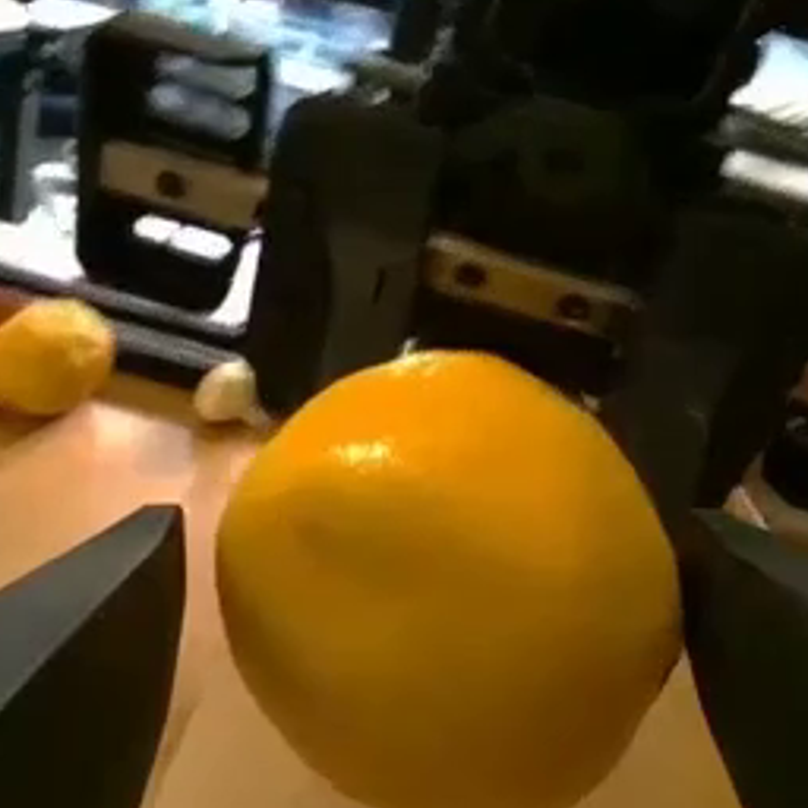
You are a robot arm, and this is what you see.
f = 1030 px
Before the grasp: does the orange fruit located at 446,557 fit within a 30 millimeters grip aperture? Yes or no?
No

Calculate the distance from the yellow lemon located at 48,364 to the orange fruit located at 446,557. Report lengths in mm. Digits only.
463

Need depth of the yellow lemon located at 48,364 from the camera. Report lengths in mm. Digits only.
528

